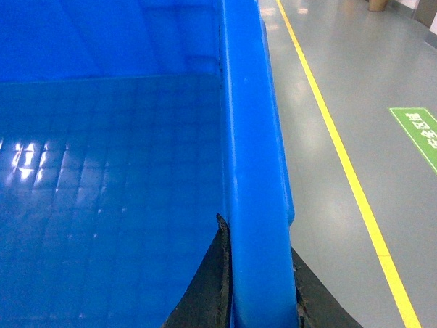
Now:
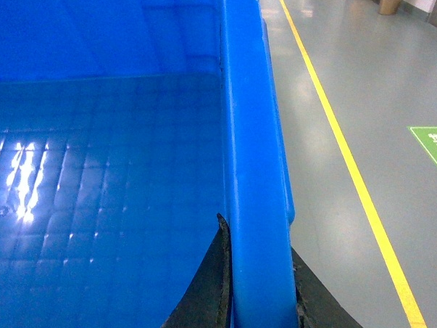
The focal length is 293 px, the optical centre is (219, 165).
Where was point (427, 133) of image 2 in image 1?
[408, 113]
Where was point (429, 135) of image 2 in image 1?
[409, 115]
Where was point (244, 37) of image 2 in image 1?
moved
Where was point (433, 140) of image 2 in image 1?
[412, 119]
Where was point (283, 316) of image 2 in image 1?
on the gripper
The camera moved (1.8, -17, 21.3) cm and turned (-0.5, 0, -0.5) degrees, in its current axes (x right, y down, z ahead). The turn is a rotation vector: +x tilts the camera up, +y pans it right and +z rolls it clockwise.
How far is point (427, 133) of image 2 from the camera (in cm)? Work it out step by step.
Match in image 1: (408, 113)
Lens distortion: small
With the camera's turn undone = (408, 113) rotated by (0.5, 0, 0.5) degrees = (409, 112)
Shift in y = 112 - 133 = -21 px
Pixels from centre = 112 - 165 = -53 px
Depth = (focal length * move down - pixels from centre * move ahead) / shift = (293 * (-17) - (-53) * 21.3) / (-21) = (-4981 - (-1128.9)) / (-21) = -3852.1 / (-21) = 183.4 cm
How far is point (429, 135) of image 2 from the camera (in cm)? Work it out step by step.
Match in image 1: (409, 115)
Lens distortion: small
With the camera's turn undone = (409, 115) rotated by (0.5, 0, 0.5) degrees = (410, 114)
Shift in y = 114 - 135 = -21 px
Pixels from centre = 114 - 165 = -51 px
Depth = (focal length * move down - pixels from centre * move ahead) / shift = (293 * (-17) - (-51) * 21.3) / (-21) = (-4981 - (-1086.3)) / (-21) = -3894.7 / (-21) = 185.5 cm
